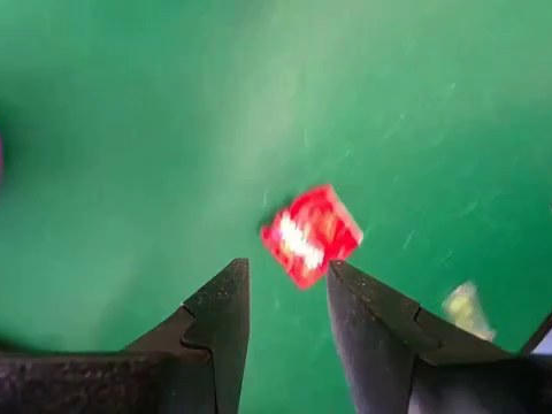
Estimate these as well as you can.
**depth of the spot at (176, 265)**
31.5cm

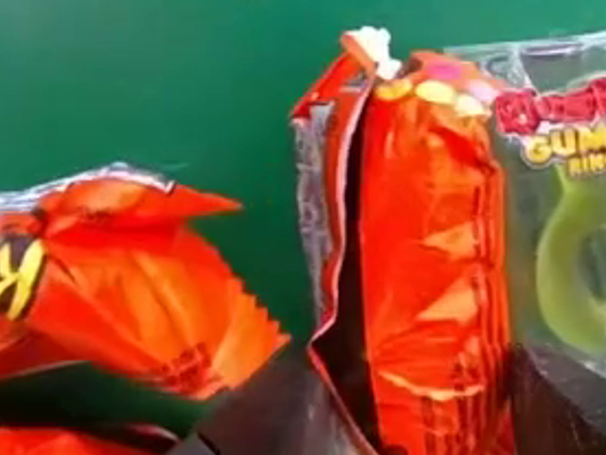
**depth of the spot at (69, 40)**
10.9cm

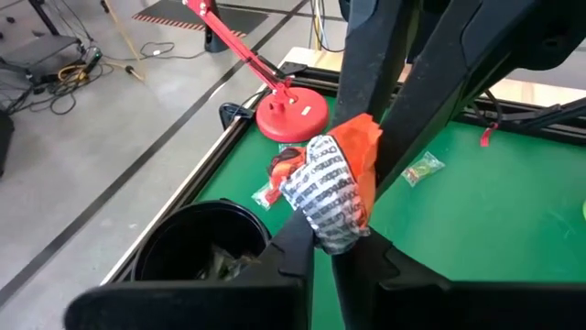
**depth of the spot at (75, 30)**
291.5cm

